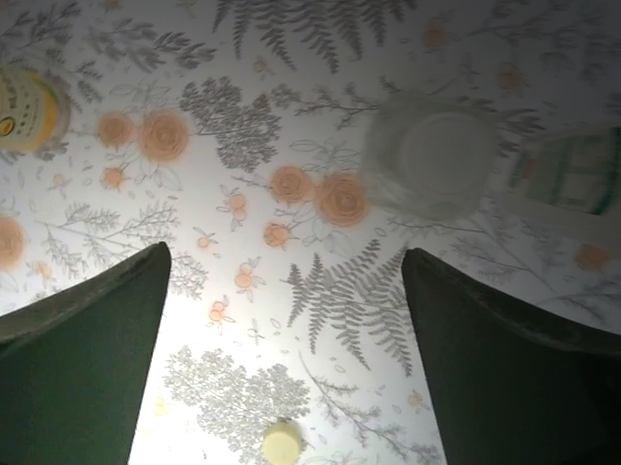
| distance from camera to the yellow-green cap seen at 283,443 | 33 cm |
